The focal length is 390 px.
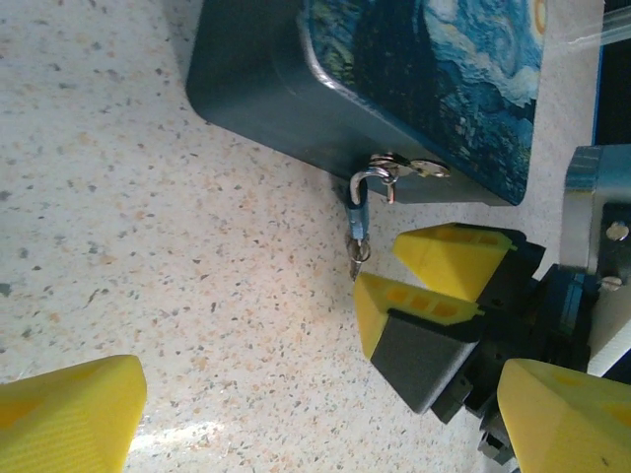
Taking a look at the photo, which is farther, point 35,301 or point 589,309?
point 589,309

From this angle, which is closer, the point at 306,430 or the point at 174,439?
the point at 174,439

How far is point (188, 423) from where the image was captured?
6.35 inches

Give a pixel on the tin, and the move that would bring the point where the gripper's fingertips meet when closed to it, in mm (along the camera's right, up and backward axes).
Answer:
[267,99], offset (-17, 80, -34)

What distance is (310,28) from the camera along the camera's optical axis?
101 mm

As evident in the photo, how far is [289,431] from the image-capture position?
0.20 metres

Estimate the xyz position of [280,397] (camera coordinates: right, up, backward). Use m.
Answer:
(-0.018, -0.083, -0.196)

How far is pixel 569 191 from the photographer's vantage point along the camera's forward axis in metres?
0.13

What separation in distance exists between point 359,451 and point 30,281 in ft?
0.69

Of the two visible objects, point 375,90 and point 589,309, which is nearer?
point 375,90

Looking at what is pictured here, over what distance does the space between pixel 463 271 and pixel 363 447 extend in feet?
0.43

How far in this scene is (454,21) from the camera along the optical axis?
0.15 m

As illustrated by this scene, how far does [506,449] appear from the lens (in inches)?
6.21

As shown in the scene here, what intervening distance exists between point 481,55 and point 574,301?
0.12 meters

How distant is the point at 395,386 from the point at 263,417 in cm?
6.7

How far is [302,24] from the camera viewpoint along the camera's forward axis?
0.330ft

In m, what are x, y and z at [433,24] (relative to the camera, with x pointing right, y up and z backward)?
(0.043, 0.078, -0.140)

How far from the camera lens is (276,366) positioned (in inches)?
7.59
